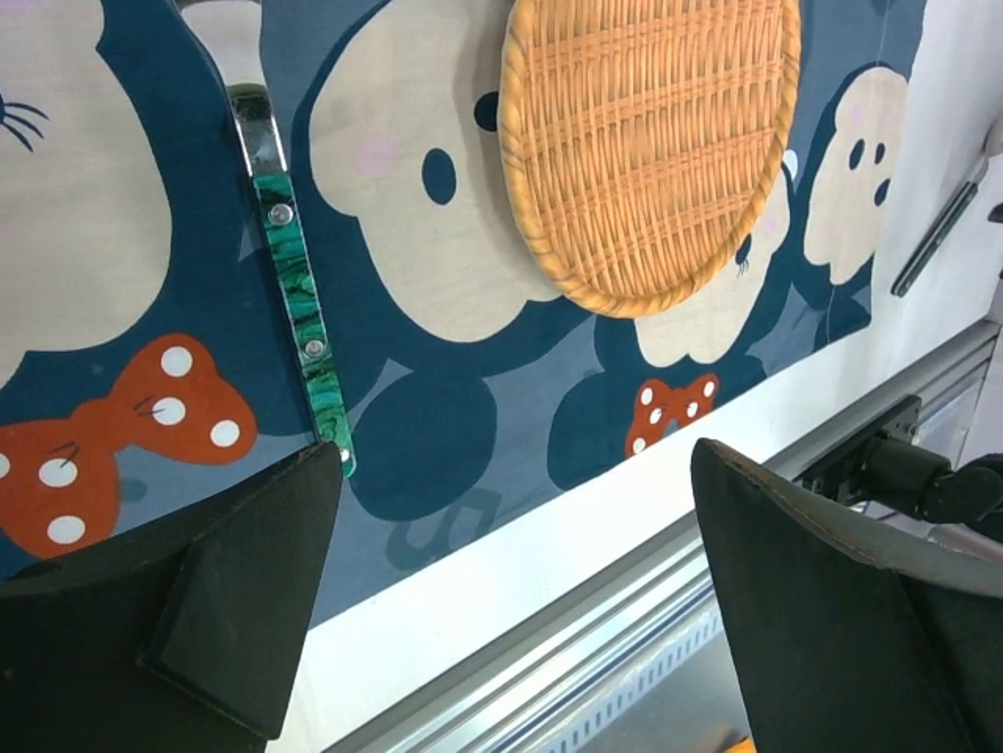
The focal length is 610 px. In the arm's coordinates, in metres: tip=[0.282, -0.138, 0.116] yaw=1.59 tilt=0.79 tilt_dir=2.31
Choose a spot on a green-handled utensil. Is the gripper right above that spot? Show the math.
Green-handled utensil: pixel (301, 314)
Where the gripper would land: (351, 349)
Offset right in the image ≈ -0.019 m
Offset up in the image ≈ 0.018 m
Image right, in the arm's axes = (cos(yaw), sin(yaw)) = (cos(1.59), sin(1.59)) = (-0.019, 1.000)
Image up, in the arm's axes = (-sin(yaw), cos(yaw)) = (-1.000, -0.019)
Move = offset right × image right + offset up × image up = -0.019 × (-0.019, 1.000) + 0.018 × (-1.000, -0.019) = (-0.018, -0.019) m
Target = tip + move = (0.282, -0.138) + (-0.018, -0.019) = (0.264, -0.157) m
Distance to move = √((-0.018)² + (-0.019)²) = 0.026 m
Lined up (within 0.02 m)? 0.026 ≥ 0.02, so no
